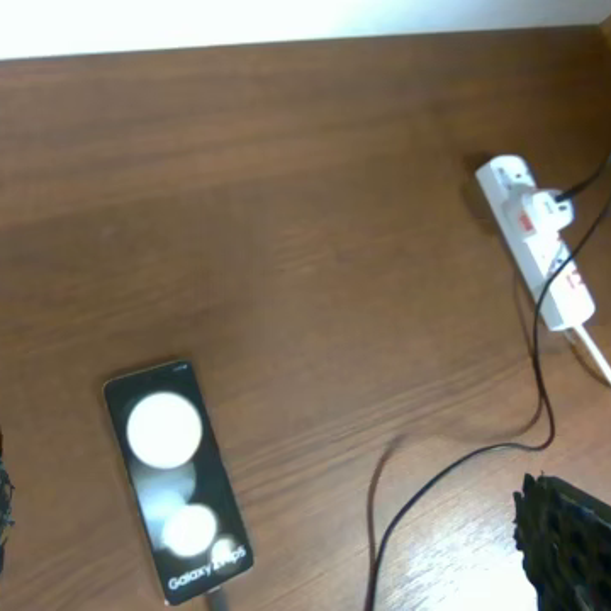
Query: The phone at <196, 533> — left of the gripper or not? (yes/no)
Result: Yes
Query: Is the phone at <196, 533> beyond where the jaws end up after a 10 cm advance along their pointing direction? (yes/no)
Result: Yes
